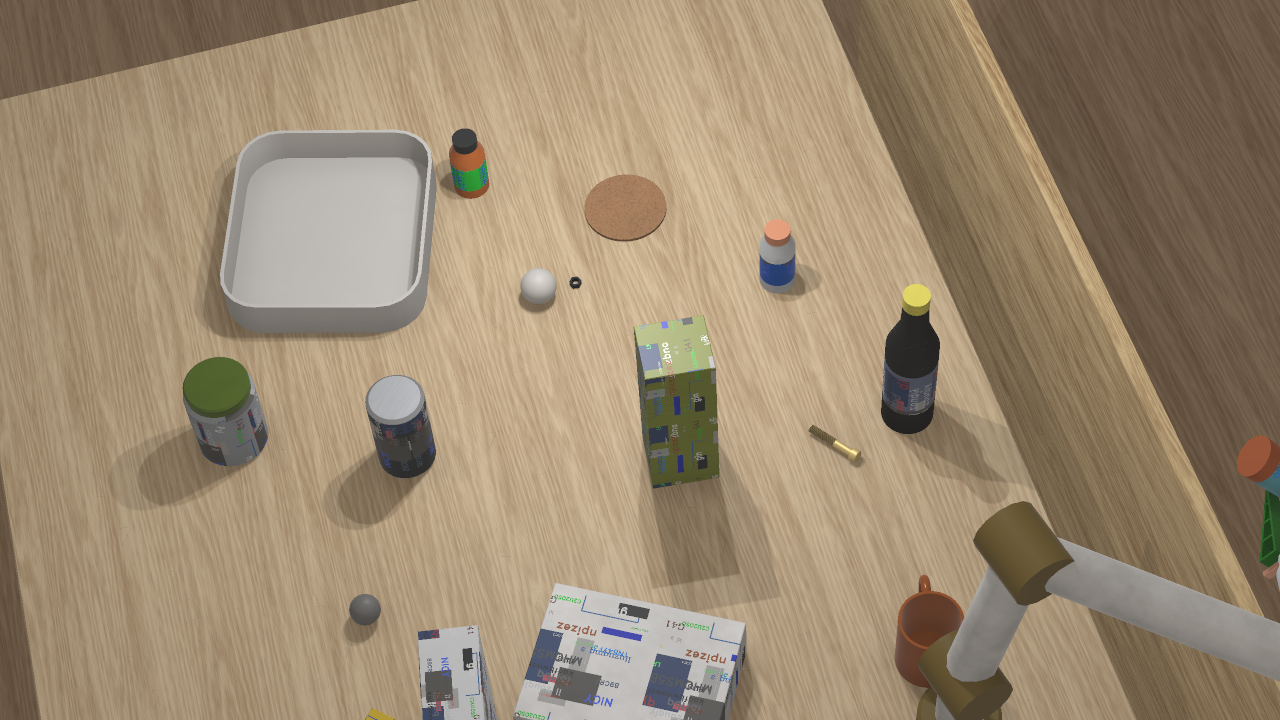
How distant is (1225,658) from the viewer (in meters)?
2.377

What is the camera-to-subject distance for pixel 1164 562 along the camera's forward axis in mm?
2795

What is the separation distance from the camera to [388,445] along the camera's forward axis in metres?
2.781

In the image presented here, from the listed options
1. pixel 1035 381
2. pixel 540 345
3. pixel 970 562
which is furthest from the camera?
pixel 1035 381

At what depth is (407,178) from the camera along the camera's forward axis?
3081mm

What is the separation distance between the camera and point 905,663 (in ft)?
8.670

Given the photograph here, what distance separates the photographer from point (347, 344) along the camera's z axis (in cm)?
294.8

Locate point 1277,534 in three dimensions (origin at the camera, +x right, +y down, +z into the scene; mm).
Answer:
(650, 178, 2539)

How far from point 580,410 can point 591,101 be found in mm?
464

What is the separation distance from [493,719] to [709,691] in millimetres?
227

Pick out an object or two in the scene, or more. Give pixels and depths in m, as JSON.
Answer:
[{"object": "can", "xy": [400, 426], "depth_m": 2.746}, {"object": "mug", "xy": [923, 628], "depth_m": 2.694}]

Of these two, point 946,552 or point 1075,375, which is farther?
point 1075,375

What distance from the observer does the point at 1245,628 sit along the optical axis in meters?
2.362

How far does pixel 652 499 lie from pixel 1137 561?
0.576 meters

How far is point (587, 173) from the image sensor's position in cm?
307.7

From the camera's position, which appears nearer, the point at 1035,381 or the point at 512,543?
the point at 512,543

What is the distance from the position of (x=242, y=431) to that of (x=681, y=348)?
0.524 meters

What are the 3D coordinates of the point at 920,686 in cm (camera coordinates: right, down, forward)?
(30.0, 34.9, 266.4)
